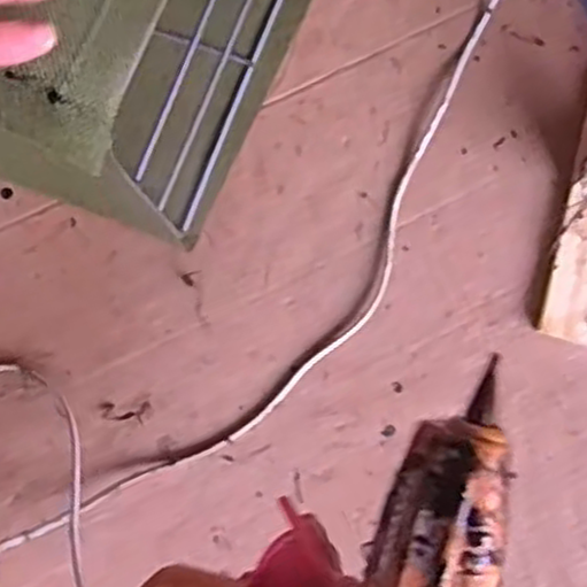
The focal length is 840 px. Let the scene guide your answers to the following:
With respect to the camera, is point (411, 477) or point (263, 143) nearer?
point (411, 477)

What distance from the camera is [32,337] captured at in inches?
22.94

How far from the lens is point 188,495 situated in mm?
568

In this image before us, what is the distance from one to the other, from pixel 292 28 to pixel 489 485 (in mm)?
405

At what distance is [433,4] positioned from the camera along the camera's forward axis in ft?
2.031

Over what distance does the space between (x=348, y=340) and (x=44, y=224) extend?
22.9 cm

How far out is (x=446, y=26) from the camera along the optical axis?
0.616m

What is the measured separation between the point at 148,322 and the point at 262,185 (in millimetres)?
126

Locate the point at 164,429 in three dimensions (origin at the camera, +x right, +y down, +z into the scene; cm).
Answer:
(-8.6, 9.1, 57.5)

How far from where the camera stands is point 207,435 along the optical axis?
1.883ft

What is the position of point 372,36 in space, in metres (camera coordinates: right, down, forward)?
(0.059, -0.193, 0.619)

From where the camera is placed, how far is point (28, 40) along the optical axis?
1.049 ft

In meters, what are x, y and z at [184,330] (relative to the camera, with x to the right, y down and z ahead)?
(-0.075, 0.025, 0.586)

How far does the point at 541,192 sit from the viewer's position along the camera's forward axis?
59.5 centimetres

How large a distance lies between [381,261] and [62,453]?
0.251m

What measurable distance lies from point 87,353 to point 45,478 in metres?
0.086

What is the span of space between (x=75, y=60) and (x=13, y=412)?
31.4cm

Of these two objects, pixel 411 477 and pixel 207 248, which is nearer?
pixel 411 477

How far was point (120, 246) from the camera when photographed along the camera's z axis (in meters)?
0.593

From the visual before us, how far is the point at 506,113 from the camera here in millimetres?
605
